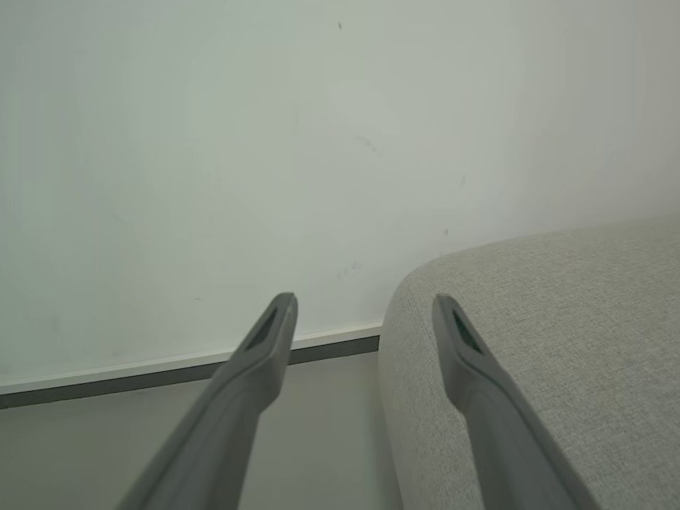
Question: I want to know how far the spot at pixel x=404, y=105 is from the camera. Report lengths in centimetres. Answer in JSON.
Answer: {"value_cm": 54.0}

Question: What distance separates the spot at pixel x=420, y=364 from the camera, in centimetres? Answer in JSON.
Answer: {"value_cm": 28.3}

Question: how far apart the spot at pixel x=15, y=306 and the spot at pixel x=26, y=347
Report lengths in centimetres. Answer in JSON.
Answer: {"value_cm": 9.8}

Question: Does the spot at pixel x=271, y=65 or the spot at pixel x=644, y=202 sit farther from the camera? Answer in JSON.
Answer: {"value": "spot at pixel x=644, y=202"}

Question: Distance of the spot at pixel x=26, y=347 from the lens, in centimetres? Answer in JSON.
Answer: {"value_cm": 69.3}

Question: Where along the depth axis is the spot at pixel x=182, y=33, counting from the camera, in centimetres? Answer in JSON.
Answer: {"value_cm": 49.1}

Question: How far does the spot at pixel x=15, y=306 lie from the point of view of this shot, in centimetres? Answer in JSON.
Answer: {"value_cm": 65.3}

